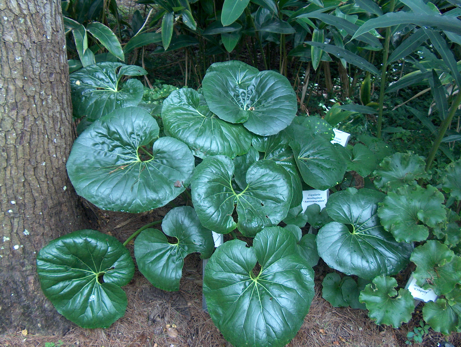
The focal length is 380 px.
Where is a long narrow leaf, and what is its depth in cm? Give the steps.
Position in the image: (347, 28)
Edges: (307, 14), (381, 45)
Span in pixels = √((381 − 307)² + (45 − 14)²) = 80 px
Actual span ≈ 23.4 cm
Distance = focal length × actual span / span in pixels = 380 × 23.4 / 80 = 111.2 cm
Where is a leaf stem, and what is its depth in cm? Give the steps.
Position in the image: (140, 230)
Edges: (123, 243), (162, 218)
Span in pixels = √((162 − 123)² + (243 − 218)²) = 46 px
Actual span ≈ 13.4 cm
Distance = focal length × actual span / span in pixels = 380 × 13.4 / 46 = 110.7 cm
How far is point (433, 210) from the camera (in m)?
0.984
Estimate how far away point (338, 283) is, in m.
1.078
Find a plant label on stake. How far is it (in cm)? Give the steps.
Position in the image: (216, 244)
Edges: (202, 309), (217, 233)
Span in pixels = √((217 − 202)² + (309 − 233)²) = 77 px
Actual span ≈ 21.3 cm
Distance = focal length × actual span / span in pixels = 380 × 21.3 / 77 = 105.1 cm
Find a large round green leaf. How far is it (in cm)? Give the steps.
Position in the image: (127, 164)
Edges: (69, 156), (191, 171)
Span in pixels = √((191 − 69)² + (171 − 156)²) = 123 px
Actual span ≈ 31.8 cm
Distance = focal length × actual span / span in pixels = 380 × 31.8 / 123 = 98.2 cm
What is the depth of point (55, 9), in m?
0.933
